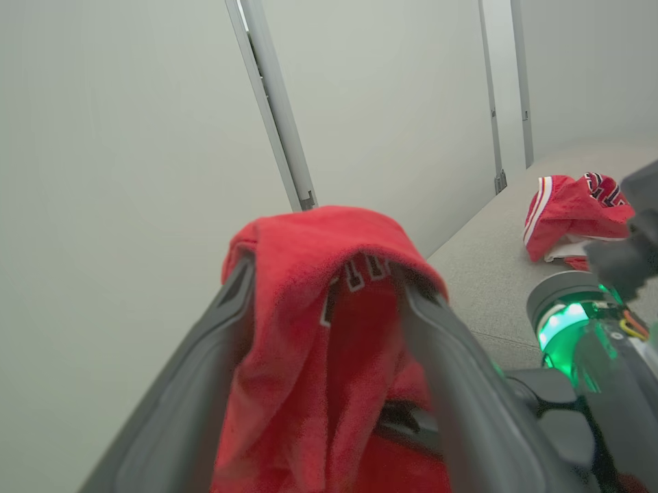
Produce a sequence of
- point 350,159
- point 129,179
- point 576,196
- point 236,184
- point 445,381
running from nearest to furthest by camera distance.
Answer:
point 445,381
point 576,196
point 129,179
point 236,184
point 350,159

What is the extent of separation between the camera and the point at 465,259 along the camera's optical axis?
57.5 cm

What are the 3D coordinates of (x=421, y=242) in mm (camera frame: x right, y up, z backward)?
(307, 15, -1094)

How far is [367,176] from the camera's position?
0.883 m

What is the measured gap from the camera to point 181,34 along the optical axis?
533 mm

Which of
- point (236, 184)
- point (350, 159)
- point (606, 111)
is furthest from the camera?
point (606, 111)

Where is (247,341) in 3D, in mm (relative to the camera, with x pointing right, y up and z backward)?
(-21, -25, -89)

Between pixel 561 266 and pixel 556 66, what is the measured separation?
3.029 ft

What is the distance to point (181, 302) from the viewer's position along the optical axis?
0.582 metres

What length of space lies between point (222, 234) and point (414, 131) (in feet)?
2.242

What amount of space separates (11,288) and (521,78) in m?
1.432

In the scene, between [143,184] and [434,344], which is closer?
[434,344]

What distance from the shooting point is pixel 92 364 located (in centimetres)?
49.7

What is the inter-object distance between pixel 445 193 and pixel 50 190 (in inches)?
42.95

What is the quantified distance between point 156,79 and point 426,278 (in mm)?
585

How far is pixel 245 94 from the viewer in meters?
0.621

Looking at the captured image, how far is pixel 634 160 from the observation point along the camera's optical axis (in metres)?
0.760

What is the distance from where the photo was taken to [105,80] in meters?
0.470

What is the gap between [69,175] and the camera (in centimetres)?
45.5

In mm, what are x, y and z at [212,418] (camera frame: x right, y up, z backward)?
(-24, -35, -70)

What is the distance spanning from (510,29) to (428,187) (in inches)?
24.88

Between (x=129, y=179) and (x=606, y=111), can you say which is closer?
(x=129, y=179)

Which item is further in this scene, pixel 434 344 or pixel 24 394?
pixel 24 394
